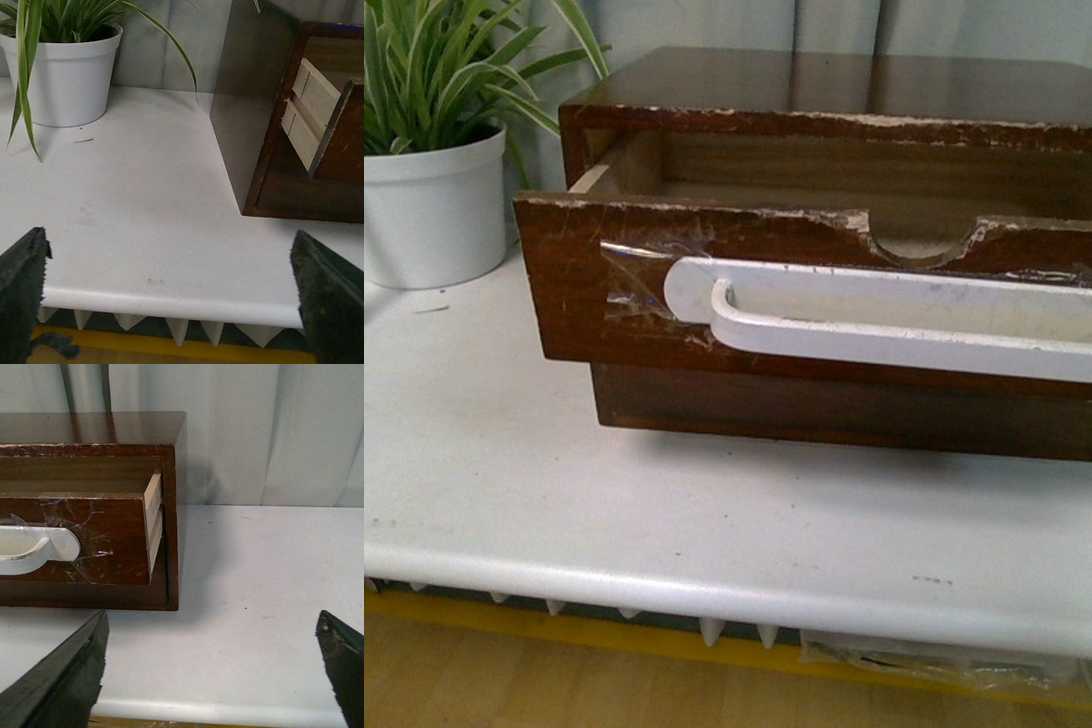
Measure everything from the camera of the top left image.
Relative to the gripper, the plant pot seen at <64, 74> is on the left.
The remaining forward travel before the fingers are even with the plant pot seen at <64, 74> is 16.7 inches.
